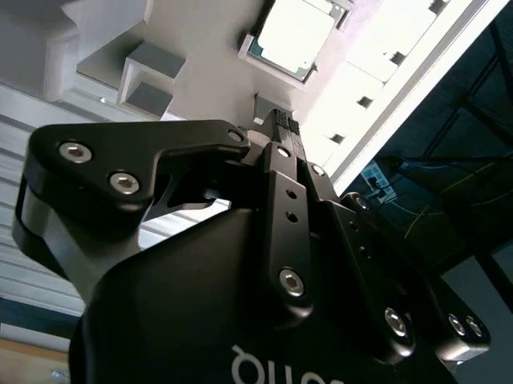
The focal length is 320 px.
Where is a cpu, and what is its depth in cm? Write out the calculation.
Location: (292, 34)
Edges: (267, 15), (322, 47)
Span in pixels = sqrt((322 - 267)**2 + (47 - 15)**2) = 64 px
Real span ~ 4.4 cm
Depth = focal length * real span / span in pixels = 320 * 4.4 / 64 = 22.0 cm
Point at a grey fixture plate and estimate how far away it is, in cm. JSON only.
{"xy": [212, 76], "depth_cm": 25.1}
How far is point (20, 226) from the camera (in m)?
0.09
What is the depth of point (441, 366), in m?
0.08
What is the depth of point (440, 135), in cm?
118.3
